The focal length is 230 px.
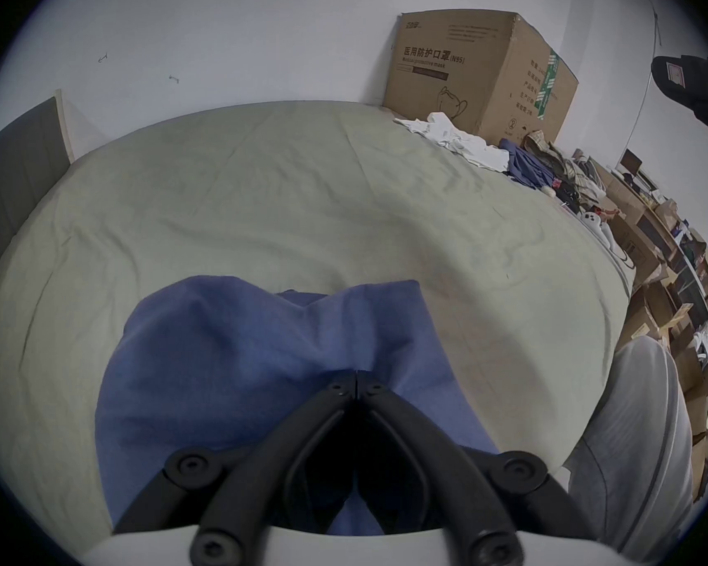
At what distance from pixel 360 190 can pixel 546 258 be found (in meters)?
0.302

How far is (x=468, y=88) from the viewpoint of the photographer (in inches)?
19.29

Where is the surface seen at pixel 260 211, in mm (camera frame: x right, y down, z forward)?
(-104, -79, 241)

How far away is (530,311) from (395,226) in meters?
0.183

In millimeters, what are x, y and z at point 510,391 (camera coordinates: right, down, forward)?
(129, 92, 153)

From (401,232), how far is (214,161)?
1.081 feet

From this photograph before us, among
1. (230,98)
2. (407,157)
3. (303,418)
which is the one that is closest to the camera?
(303,418)

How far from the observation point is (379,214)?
267 mm

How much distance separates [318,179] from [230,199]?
121 millimetres

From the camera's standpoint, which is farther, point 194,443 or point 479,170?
point 479,170

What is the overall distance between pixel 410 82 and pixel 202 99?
0.840 meters

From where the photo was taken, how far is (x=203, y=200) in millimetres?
242

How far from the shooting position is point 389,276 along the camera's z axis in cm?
20.8

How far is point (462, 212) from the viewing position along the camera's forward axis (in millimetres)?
308

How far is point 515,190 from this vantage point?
17.44 inches

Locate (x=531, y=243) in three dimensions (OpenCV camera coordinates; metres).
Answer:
(0.282, -0.060, 0.300)

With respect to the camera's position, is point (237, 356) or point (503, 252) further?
point (503, 252)

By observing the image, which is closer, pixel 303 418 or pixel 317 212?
pixel 303 418

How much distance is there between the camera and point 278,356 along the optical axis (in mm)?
124

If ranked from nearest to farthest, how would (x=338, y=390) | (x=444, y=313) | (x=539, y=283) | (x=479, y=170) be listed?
(x=338, y=390) < (x=444, y=313) < (x=539, y=283) < (x=479, y=170)

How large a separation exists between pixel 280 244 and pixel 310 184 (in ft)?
0.401

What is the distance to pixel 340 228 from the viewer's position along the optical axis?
0.240m

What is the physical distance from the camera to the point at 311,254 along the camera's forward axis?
210 millimetres
